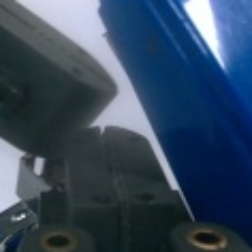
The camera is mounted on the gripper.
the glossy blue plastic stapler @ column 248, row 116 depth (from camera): 6.9 centimeters
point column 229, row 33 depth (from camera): 7.4 centimeters
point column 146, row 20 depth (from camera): 7.6 centimeters
